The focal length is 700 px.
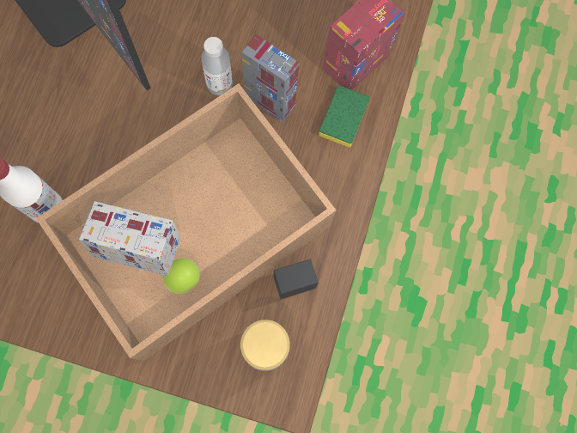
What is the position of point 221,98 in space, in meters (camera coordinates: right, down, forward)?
(-0.107, -0.189, 1.121)

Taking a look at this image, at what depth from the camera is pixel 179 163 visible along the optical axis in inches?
47.86

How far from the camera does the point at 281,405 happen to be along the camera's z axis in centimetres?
113.0

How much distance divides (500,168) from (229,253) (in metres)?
1.080

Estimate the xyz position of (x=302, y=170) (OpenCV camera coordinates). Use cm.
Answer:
(2.2, -7.2, 109.7)

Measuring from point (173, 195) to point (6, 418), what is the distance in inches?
37.94

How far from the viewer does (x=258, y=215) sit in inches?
47.18

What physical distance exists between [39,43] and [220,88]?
347 mm

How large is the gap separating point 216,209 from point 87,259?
0.233 m

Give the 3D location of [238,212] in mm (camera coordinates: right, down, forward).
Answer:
(-86, -7, 1198)

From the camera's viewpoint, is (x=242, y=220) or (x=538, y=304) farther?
(x=538, y=304)

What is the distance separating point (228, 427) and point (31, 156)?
920mm

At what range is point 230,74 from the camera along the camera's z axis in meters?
1.204

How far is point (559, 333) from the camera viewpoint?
187.9 centimetres

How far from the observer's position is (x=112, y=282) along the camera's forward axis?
116.5 cm

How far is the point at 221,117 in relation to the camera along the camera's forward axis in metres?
1.178

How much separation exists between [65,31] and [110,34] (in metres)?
0.210

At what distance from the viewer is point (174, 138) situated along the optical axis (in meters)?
1.125

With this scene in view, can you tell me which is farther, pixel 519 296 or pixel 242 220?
pixel 519 296

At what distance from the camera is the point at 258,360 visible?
1.038 metres

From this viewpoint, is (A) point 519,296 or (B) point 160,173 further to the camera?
(A) point 519,296
